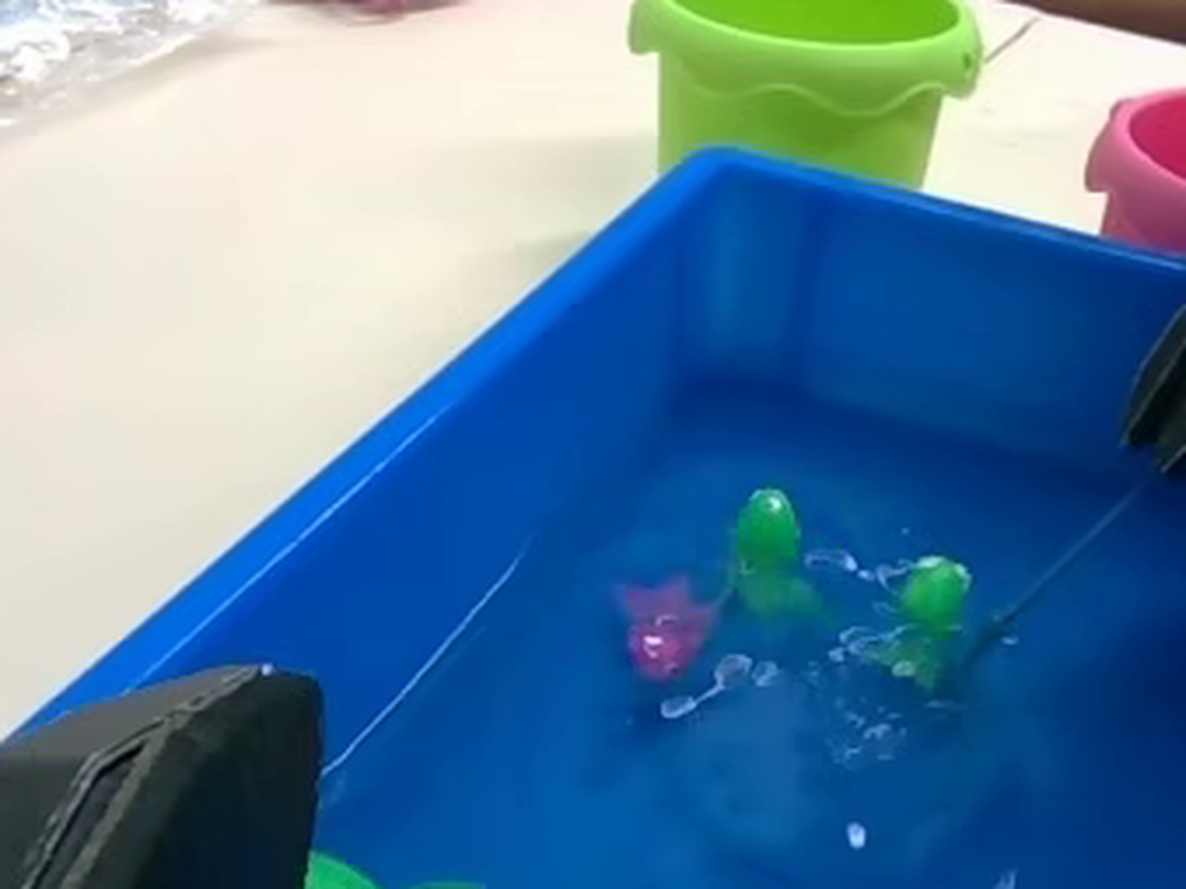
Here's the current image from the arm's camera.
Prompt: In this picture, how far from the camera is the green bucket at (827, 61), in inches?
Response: Approximately 16.3 in.

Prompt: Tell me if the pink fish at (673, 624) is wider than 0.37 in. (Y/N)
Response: Y

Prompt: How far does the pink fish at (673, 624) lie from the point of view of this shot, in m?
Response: Depth: 0.313 m.

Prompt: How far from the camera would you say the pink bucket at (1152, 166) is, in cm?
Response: It's about 35.2 cm away.

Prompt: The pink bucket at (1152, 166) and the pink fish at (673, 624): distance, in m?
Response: They're about 0.174 m apart.

